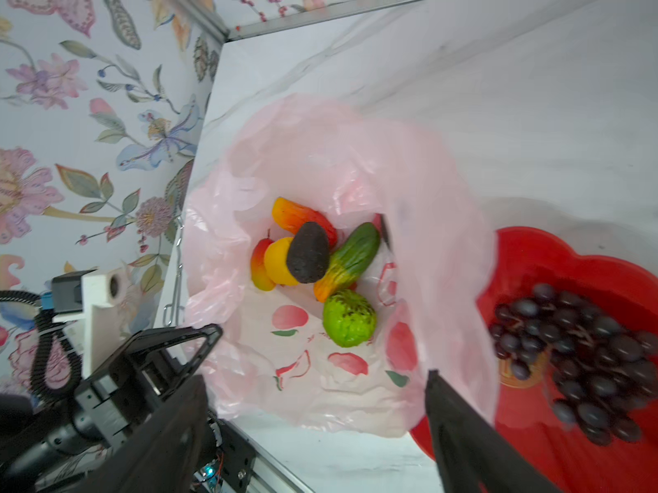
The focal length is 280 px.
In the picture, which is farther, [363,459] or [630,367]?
[363,459]

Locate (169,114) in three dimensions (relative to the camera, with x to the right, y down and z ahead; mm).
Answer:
(-369, -285, 612)

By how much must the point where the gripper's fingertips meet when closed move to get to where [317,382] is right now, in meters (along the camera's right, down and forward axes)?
(-0.010, 0.097, 0.223)

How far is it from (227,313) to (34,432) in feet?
0.554

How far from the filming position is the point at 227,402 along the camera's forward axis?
255 mm

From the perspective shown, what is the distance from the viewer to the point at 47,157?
0.458 m

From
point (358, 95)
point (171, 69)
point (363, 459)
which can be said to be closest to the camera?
point (363, 459)

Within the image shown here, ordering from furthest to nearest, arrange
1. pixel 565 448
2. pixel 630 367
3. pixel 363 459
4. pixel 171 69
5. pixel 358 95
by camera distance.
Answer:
pixel 171 69 > pixel 358 95 > pixel 363 459 > pixel 565 448 > pixel 630 367

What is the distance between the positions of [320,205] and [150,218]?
46.0 centimetres

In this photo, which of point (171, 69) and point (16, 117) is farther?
point (171, 69)

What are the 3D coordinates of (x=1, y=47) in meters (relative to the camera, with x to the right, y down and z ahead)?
(-0.503, -0.285, 0.387)

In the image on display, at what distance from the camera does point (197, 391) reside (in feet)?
0.288

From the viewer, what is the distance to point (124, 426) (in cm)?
22.4

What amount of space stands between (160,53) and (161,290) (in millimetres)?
511

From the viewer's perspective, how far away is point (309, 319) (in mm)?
434

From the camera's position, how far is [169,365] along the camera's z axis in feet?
0.858

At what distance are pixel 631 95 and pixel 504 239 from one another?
19.2 cm

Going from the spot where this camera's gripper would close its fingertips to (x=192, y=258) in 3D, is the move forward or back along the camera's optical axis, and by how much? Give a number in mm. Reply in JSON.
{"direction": "forward", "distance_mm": 158}

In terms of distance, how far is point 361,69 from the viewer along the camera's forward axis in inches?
17.79

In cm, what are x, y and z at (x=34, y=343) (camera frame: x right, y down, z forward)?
(-55.7, 17.2, 49.8)

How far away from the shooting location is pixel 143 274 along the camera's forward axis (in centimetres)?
64.0

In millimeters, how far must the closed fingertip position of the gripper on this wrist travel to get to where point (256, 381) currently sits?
207

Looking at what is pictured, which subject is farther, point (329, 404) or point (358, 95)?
point (358, 95)

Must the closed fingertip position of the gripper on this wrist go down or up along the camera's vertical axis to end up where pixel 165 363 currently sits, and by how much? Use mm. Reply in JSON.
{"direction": "down", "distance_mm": 57}

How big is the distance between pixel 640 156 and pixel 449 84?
0.707ft

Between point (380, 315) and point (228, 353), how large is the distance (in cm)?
20.1

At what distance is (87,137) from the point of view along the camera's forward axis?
1.632 ft
